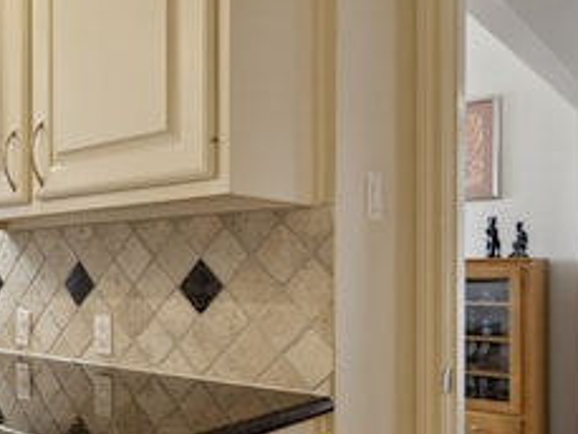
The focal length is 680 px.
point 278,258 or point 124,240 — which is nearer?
point 278,258

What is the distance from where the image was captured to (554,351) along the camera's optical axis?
4.75 metres

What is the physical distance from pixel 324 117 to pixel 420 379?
0.67 meters

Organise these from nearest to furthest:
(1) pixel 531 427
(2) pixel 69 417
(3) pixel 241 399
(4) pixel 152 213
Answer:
(2) pixel 69 417 → (3) pixel 241 399 → (4) pixel 152 213 → (1) pixel 531 427

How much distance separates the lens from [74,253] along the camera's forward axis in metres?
1.93

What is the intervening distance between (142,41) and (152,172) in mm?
256

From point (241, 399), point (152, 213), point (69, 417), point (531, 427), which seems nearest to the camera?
point (69, 417)

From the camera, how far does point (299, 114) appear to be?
4.75ft

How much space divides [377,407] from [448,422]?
0.63ft

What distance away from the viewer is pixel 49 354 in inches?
76.6

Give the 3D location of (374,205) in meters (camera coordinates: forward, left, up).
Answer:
(1.62, -0.17, 0.02)

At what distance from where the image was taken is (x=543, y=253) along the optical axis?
4.88 m

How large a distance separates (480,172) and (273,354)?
3.78 meters

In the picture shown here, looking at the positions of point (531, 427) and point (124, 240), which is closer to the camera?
point (124, 240)

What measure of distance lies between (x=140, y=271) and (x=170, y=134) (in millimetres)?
616

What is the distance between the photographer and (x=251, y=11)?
4.31 ft

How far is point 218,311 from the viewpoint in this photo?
1.62 metres

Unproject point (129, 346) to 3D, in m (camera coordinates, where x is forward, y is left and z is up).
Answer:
(1.76, 0.44, -0.35)

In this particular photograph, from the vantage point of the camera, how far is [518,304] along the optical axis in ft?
14.5

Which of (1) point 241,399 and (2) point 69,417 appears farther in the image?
(1) point 241,399

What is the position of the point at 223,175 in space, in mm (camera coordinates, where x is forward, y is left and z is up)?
(1236, 129, 71)

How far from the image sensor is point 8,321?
2081 mm

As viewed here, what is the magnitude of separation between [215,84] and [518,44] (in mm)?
2659
